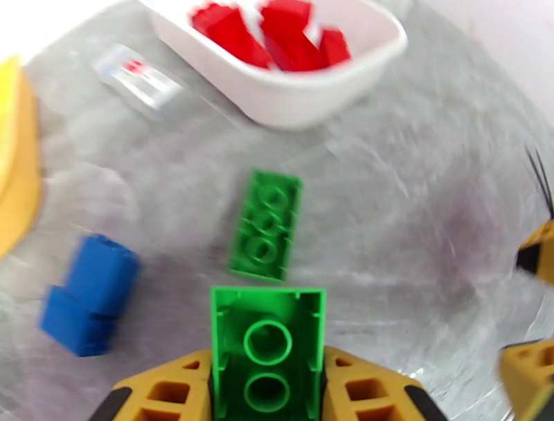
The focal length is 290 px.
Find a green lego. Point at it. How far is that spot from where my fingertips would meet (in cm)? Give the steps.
Where the fingertips would meet: at (276, 359), depth ≈ 9.0 cm
Green lego: at (262, 246), depth ≈ 16.4 cm
Forward = object depth - fingertip depth = 16.4 - 9.0 = 7.4 cm
Right of the fingertips ≈ -0.6 cm
Down from the fingertips ≈ -3.2 cm
Straight-line distance = √(forward² + right² + down²) = √(7.4² + (-0.6)² + (-3.2)²) = 8.1 cm
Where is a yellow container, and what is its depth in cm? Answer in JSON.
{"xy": [25, 187], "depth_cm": 16.0}
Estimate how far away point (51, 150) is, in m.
0.205
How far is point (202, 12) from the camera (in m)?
0.213
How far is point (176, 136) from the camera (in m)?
0.210
